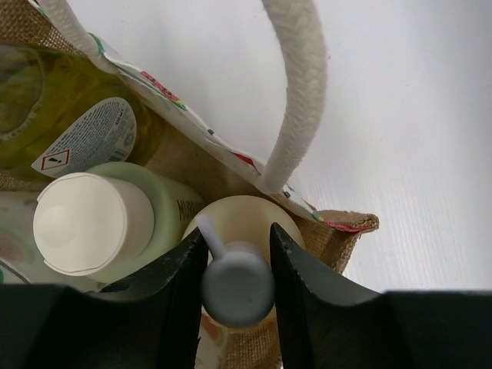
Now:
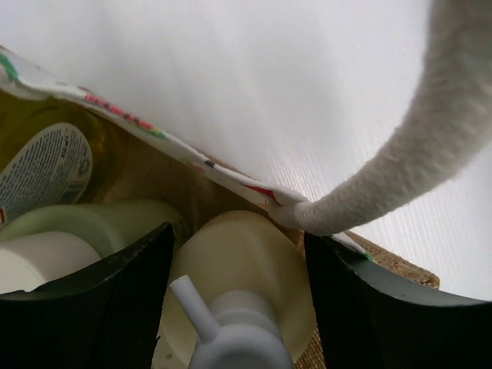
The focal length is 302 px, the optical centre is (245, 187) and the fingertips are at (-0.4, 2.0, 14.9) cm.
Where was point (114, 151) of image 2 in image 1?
[153, 136]
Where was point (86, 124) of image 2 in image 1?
[138, 108]
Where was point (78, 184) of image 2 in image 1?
[121, 153]
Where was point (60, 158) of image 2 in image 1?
[114, 125]
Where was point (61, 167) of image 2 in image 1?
[114, 132]
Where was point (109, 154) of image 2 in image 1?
[149, 137]
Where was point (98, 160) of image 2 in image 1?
[140, 138]
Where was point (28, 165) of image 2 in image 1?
[93, 121]
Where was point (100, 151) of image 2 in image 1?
[144, 133]
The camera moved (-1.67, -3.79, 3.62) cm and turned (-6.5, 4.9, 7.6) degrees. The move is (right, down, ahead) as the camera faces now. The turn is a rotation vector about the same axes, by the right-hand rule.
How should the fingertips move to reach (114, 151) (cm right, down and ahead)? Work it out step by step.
Same point in image 1: (153, 136)
Lens distortion: small
Corrected for the turn = (153, 136) rotated by (6.5, -4.9, -7.6) degrees = (113, 113)
Shift in y = 113 - 151 = -38 px
Pixels from centre = 113 - 187 = -74 px
Depth = (focal length · move down - pixels from centre · move ahead) / shift = (302 · (-3.79) - (-74) · 3.62) / (-38) = (-1144.58 - (-267.88)) / (-38) = -876.7 / (-38) = 23.1 cm
Right of the camera ≈ -10.2 cm
Down from the camera ≈ -2.7 cm
Offset = (right, down, depth) - fingertips = (-10.2, -2.7, 23.1) - (-0.4, 2.0, 14.9) = (-9.8, -4.7, 8.2) cm
Between the fingers? no
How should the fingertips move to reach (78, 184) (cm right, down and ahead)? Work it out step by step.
Same point in image 1: (121, 153)
Lens distortion: small
Corrected for the turn = (121, 153) rotated by (6.5, -4.9, -7.6) degrees = (81, 135)
Shift in y = 135 - 184 = -49 px
Pixels from centre = 135 - 187 = -52 px
Depth = (focal length · move down - pixels from centre · move ahead) / shift = (302 · (-3.79) - (-52) · 3.62) / (-49) = (-1144.58 - (-188.24)) / (-49) = -956.34 / (-49) = 19.5 cm
Right of the camera ≈ -11.0 cm
Down from the camera ≈ -0.1 cm
Offset = (right, down, depth) - fingertips = (-11.0, -0.1, 19.5) - (-0.4, 2.0, 14.9) = (-10.6, -2.1, 4.6) cm
Between the fingers? no
